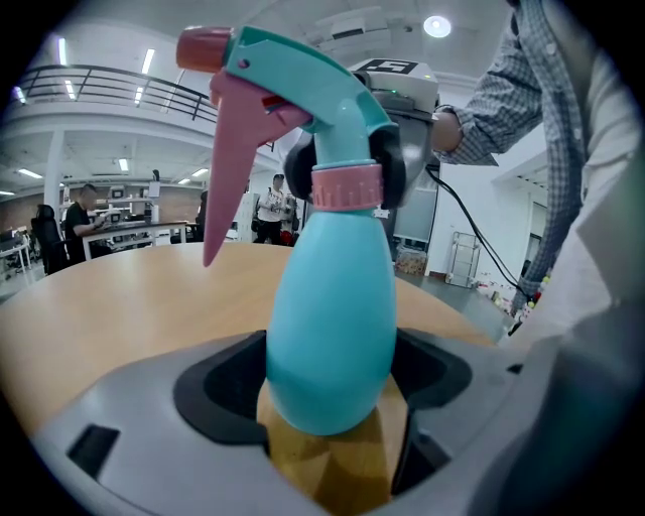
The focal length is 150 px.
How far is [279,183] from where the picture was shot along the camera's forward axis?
2.235 metres

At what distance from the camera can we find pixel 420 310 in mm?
235

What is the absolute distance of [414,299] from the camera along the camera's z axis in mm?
276

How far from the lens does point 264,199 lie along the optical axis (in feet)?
7.145

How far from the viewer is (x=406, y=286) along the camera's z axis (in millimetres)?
343

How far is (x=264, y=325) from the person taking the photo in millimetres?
165

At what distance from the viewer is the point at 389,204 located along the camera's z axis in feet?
0.240

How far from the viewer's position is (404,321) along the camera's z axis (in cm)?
20.2
